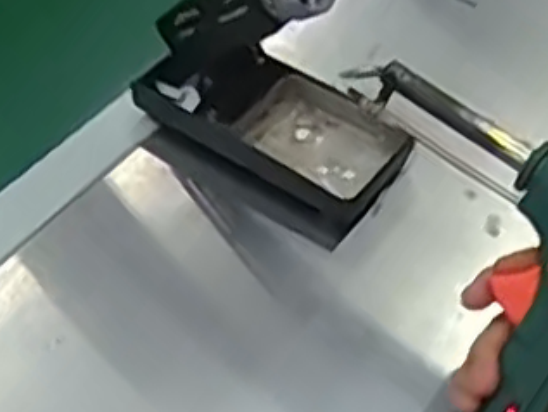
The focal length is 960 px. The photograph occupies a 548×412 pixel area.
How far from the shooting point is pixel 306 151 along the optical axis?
596 mm

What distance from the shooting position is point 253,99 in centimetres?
61.5

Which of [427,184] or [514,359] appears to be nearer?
[514,359]

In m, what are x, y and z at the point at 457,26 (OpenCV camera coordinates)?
(0.141, -0.138, 0.746)

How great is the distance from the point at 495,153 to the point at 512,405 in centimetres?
11.9

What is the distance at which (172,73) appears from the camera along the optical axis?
2.028 ft

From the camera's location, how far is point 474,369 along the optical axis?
44.3cm

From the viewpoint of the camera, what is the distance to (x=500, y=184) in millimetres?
468

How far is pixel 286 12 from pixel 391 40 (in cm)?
27.2

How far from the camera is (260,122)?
616 millimetres

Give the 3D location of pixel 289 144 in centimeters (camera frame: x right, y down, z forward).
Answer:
(1.0, -3.8, 60.2)

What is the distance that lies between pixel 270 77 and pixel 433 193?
12.8cm

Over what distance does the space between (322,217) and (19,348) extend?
0.188m

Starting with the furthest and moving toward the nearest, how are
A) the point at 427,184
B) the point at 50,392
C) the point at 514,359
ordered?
the point at 427,184 > the point at 50,392 > the point at 514,359

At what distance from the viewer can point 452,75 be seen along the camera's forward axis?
29.91 inches

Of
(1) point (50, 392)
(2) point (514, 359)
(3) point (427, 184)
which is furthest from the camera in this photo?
(3) point (427, 184)

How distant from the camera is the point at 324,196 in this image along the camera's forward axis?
56.1 cm

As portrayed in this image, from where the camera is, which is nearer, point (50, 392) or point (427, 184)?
point (50, 392)

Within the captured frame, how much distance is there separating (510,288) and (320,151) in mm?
180

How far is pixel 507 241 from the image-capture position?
569mm

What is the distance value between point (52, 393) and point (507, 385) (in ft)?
0.732

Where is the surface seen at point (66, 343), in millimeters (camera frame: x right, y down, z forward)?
(-110, 73, 508)
